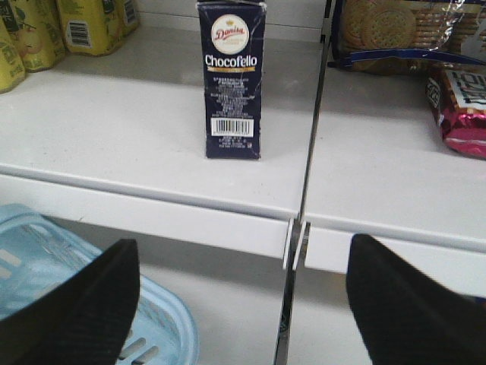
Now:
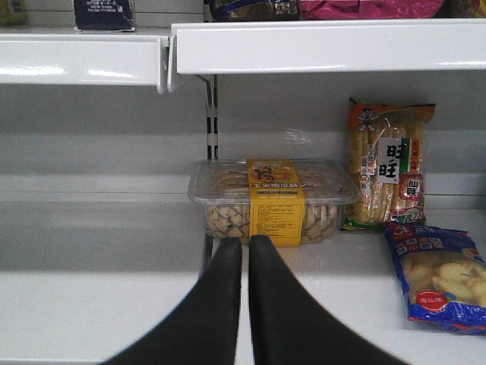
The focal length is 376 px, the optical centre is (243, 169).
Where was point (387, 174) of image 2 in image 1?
out of view
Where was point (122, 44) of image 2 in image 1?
[254, 220]
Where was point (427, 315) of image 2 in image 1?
out of view
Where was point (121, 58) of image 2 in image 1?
[251, 231]
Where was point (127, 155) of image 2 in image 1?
hidden
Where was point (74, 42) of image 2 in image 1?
[209, 210]
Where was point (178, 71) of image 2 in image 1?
[306, 263]
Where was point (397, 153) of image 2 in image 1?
out of view
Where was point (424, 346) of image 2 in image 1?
out of view
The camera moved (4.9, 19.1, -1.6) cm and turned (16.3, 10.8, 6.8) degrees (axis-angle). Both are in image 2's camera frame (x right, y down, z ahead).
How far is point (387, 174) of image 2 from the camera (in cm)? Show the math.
Same point in image 1: out of view, so can't triangulate
Estimated depth ≈ 57.8 cm
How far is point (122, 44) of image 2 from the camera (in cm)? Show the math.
Same point in image 1: (254, 220)
Lens distortion: small
Corrected for the turn = (254, 220) rotated by (-16.3, -10.8, -6.8) degrees = (194, 341)
Shift in y = 341 - 44 = 297 px
Pixels from centre = 341 - 169 = 172 px
Depth = (focal length × move down - pixels from centre × move ahead) / shift = (376 × 19.1 - 172 × (-1.6)) / 297 = (7181.6 - (-275.2)) / 297 = 7456.8 / 297 = 25.1 cm
